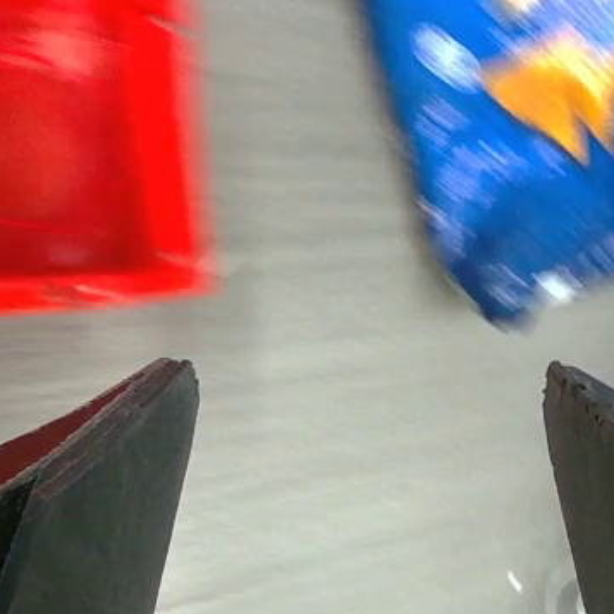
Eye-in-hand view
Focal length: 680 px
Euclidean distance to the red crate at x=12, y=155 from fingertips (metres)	0.199
